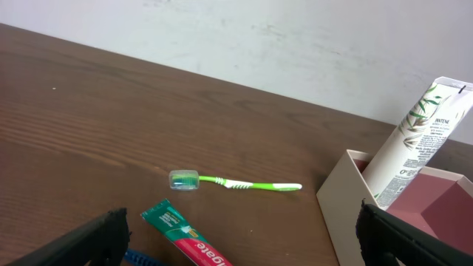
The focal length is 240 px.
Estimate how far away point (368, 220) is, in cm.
8.8
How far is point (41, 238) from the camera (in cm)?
21.9
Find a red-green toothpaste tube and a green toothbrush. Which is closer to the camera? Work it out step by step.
Red-green toothpaste tube: pixel (161, 215), depth: about 25.7 cm
Green toothbrush: pixel (185, 178), depth: about 30.7 cm
Comparison: 25.7 < 30.7
Closer to the camera: red-green toothpaste tube
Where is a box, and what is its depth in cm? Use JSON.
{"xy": [434, 203], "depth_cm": 35.8}
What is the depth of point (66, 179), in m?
0.28
